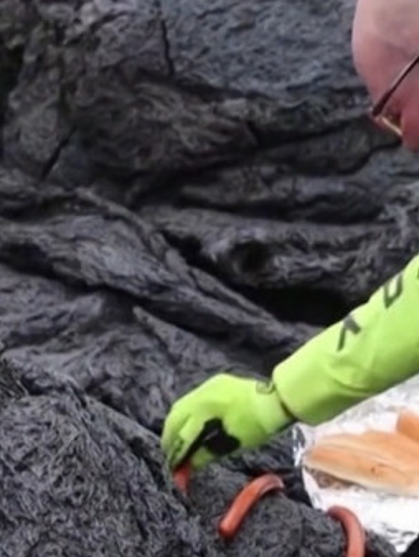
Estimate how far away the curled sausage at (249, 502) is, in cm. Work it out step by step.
Edge pixels: (218, 531), (277, 475)
Actual size ~ 13.1 cm
Size in pixels = sqrt((277 - 218)**2 + (531 - 475)**2) = 81 px
Focal length ~ 1770 px
Distance = focal length * actual size / size in pixels = 1770 * 13.1 / 81 = 286.3 cm
